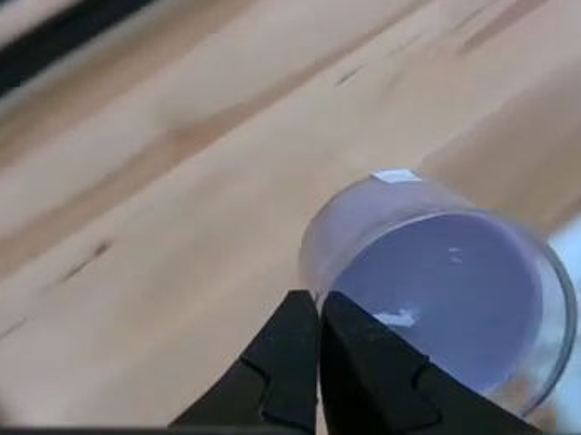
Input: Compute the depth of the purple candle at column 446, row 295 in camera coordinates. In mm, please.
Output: 124 millimeters or so.
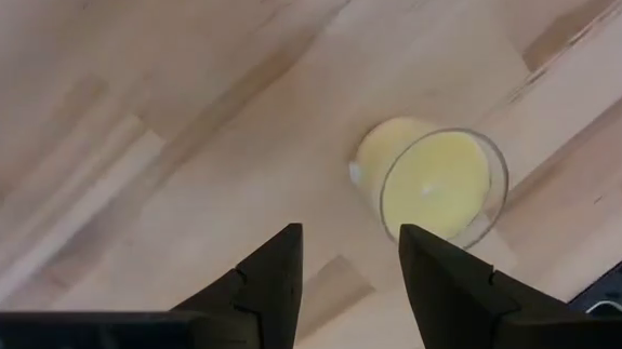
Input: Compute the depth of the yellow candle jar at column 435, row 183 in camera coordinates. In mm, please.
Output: 131 millimeters or so.
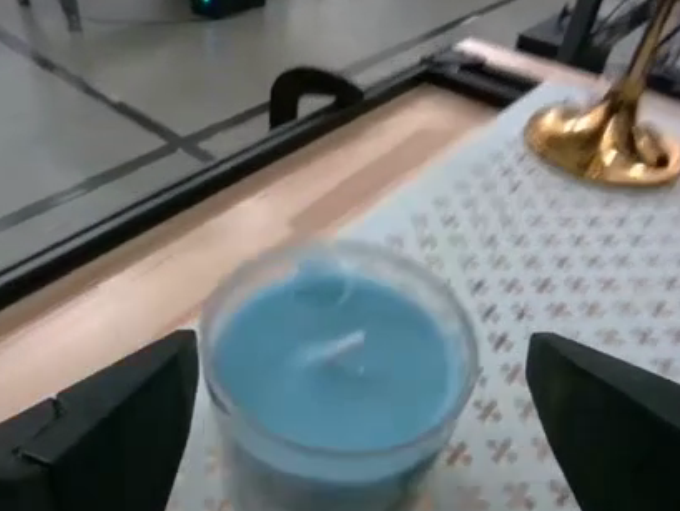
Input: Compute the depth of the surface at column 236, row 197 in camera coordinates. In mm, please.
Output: 466 millimeters or so.
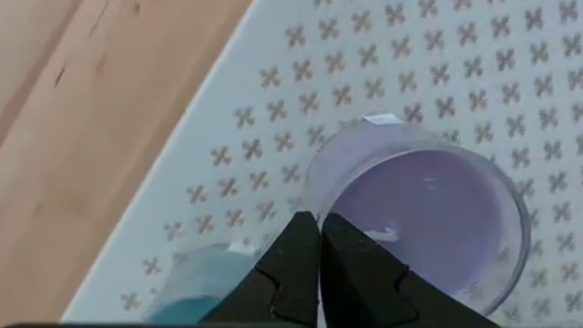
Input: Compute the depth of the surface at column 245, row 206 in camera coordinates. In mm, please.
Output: 157 millimeters or so.
